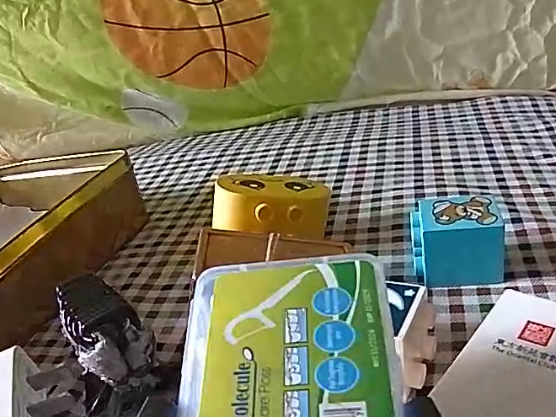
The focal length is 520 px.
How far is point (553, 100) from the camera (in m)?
0.406
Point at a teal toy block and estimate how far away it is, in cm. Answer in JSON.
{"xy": [456, 232], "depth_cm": 21.7}
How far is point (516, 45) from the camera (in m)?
0.406
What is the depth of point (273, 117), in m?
0.491
